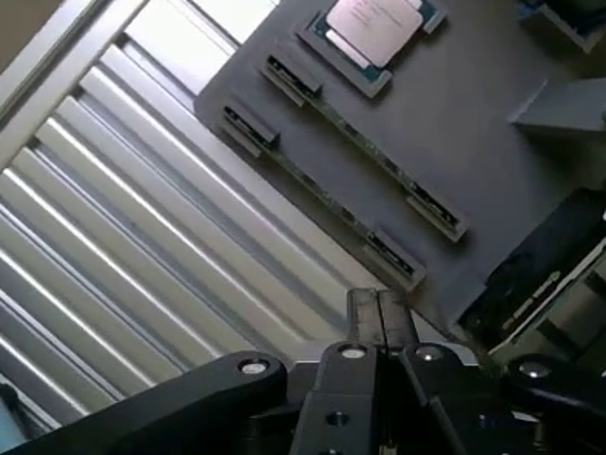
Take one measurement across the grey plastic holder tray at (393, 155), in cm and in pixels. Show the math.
Real size ≈ 17.2 cm
Edge pixels: (319, 224), (520, 2)
Apparent size = √((520 − 319)² + (224 − 2)²) = 299 px
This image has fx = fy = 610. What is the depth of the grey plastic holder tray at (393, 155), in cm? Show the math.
Distance from the camera = focal length × real size / apparent size = 610 × 17.2 / 299 = 35.1 cm
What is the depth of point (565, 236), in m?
0.286
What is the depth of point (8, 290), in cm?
36.4
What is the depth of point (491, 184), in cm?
34.8
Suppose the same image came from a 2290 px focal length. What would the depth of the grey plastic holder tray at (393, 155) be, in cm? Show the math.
Distance from the camera = focal length × real size / apparent size = 2290 × 17.2 / 299 = 131.7 cm
